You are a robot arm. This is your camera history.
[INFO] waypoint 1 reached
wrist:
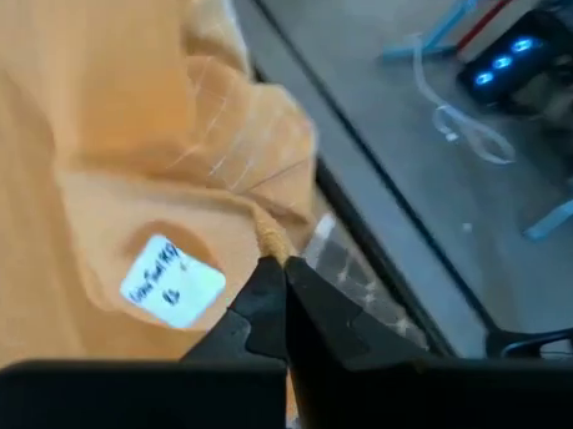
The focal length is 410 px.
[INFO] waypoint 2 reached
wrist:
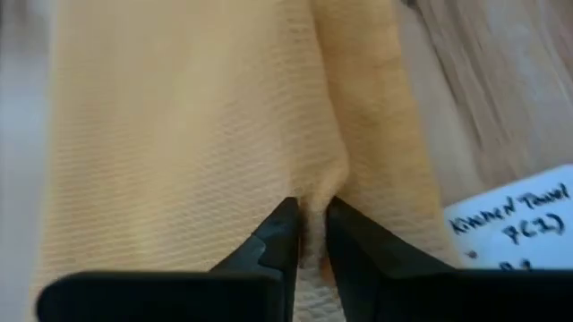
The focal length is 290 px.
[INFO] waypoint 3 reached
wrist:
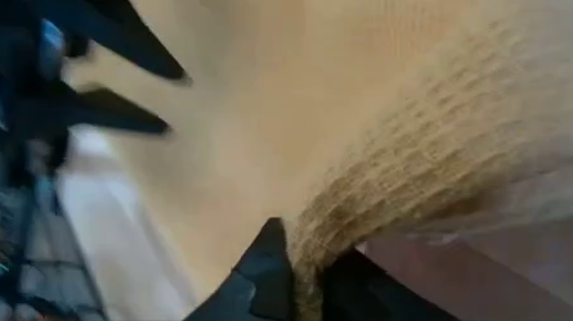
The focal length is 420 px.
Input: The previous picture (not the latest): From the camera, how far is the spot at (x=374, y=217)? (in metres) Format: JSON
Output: {"result_m": 0.10}
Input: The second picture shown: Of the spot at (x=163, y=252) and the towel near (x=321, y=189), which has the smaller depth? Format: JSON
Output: {"result": "towel near (x=321, y=189)"}
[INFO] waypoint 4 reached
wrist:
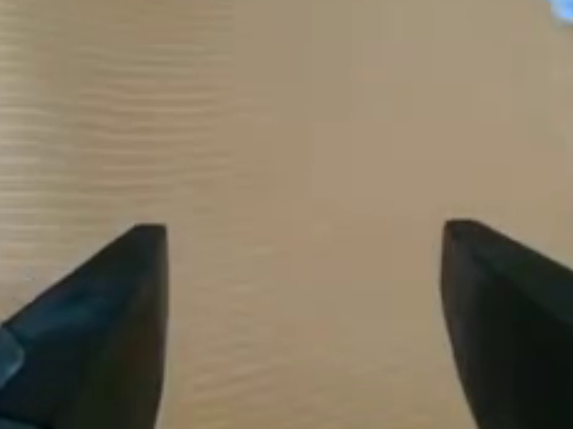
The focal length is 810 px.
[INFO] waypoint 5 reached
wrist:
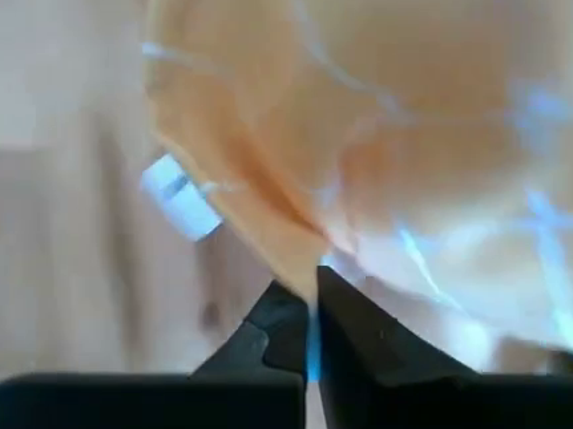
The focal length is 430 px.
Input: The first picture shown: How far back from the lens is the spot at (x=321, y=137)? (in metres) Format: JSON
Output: {"result_m": 1.77}
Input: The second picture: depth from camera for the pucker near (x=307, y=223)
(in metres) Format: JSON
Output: {"result_m": 0.10}
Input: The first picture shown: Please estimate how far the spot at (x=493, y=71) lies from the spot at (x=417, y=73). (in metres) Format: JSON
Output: {"result_m": 0.46}
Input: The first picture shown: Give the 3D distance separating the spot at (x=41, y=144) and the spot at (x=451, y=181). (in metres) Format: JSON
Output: {"result_m": 1.98}
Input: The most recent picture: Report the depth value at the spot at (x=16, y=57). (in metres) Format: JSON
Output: {"result_m": 0.15}
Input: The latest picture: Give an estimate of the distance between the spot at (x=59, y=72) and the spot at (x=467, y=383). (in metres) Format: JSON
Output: {"result_m": 0.17}
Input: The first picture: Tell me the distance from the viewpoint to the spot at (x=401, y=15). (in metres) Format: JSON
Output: {"result_m": 2.78}
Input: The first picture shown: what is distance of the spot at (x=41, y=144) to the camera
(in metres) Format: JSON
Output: {"result_m": 0.37}
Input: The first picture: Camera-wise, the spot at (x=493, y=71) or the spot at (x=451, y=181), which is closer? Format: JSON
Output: {"result": "spot at (x=451, y=181)"}
